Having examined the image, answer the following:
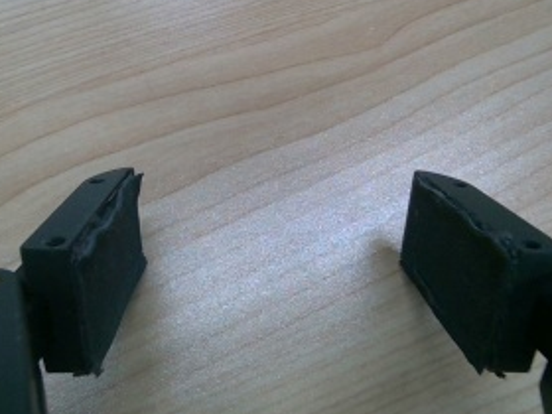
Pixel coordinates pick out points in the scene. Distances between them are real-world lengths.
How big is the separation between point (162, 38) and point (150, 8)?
0.58 inches

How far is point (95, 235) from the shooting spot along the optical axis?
0.067 metres

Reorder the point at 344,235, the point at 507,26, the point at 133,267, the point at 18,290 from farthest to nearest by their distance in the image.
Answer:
the point at 507,26
the point at 344,235
the point at 133,267
the point at 18,290

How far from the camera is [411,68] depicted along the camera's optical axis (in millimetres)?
140

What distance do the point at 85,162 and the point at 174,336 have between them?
0.178 ft

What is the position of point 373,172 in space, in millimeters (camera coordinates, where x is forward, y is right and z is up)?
(121, 27, 10)

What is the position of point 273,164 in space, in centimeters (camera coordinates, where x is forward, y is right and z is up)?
(12.0, -0.1, 1.2)

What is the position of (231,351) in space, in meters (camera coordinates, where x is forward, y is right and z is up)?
(0.097, -0.010, -0.033)

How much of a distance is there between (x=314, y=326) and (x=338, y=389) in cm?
1.4

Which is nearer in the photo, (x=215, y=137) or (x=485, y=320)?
(x=485, y=320)

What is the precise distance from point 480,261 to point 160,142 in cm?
8.7

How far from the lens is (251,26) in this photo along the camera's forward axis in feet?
0.467

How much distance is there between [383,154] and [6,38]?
0.125m

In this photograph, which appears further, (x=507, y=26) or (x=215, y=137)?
(x=507, y=26)

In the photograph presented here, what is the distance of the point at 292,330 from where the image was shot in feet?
0.331

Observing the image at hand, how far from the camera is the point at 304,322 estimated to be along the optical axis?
0.102m

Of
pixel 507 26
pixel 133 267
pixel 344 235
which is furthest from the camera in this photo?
pixel 507 26

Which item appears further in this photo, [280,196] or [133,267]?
[280,196]

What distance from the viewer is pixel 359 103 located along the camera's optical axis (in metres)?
0.132

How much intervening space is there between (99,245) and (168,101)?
0.230 feet

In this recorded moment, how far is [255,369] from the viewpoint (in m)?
0.096

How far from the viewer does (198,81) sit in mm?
130

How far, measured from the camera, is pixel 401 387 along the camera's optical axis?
97mm
